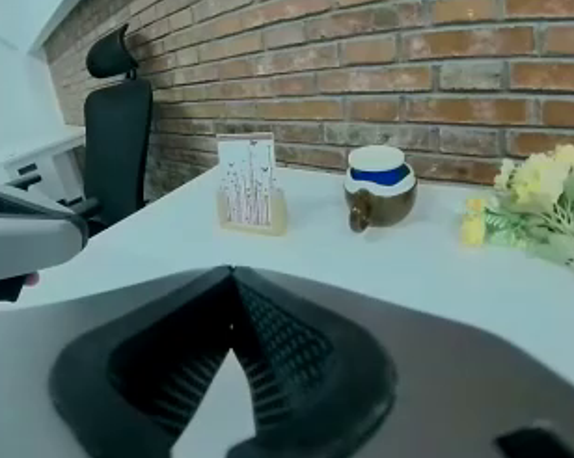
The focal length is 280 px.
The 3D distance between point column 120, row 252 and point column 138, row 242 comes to 3.4cm.
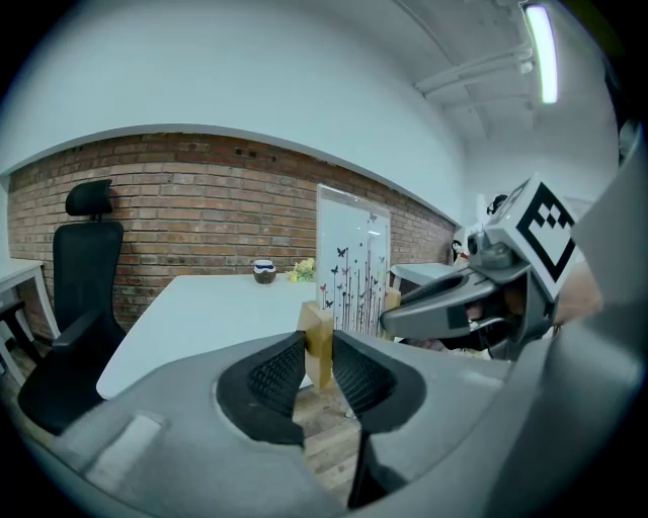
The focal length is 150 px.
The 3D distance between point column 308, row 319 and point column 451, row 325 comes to 11.2cm.
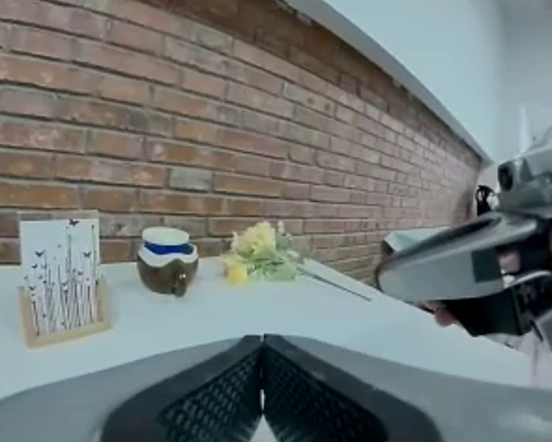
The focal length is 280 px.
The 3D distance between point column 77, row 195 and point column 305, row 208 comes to 67.5cm.
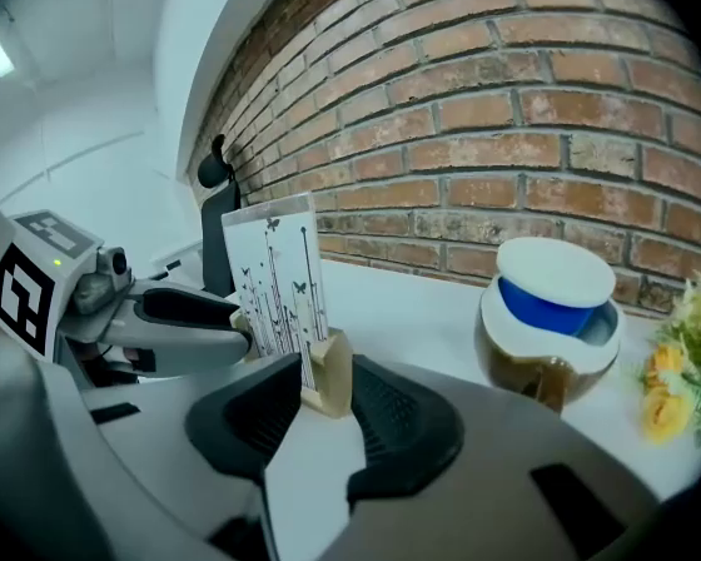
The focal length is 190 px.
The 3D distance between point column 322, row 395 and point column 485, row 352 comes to 10.9cm.
